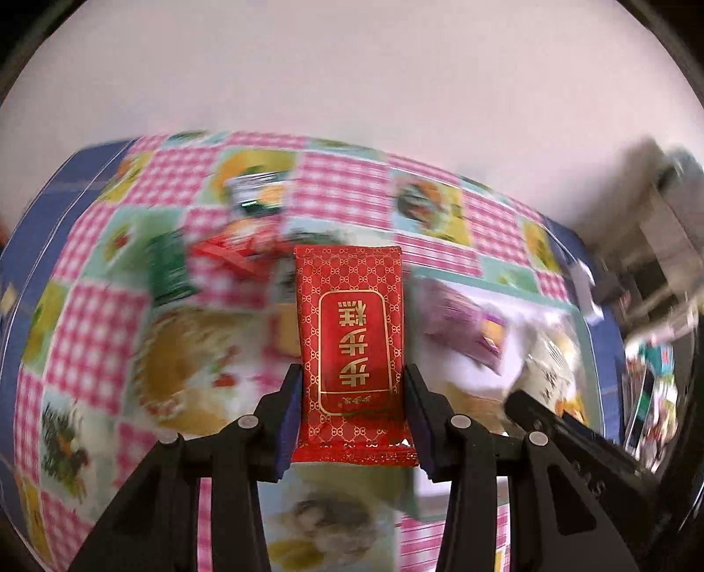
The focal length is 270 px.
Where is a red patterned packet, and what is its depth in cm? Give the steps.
Location: (348, 288)
Opposite edges: (302, 355), (403, 356)
Apparent size = sqrt((403 - 302)**2 + (356 - 355)**2) = 101 px
Real size ~ 4.4 cm
Depth = focal length * real size / apparent size = 270 * 4.4 / 101 = 11.8 cm
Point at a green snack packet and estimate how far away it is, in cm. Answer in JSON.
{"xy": [170, 283], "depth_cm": 19.9}
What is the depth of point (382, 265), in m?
0.131
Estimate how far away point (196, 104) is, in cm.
29.0
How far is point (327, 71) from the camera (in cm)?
27.0
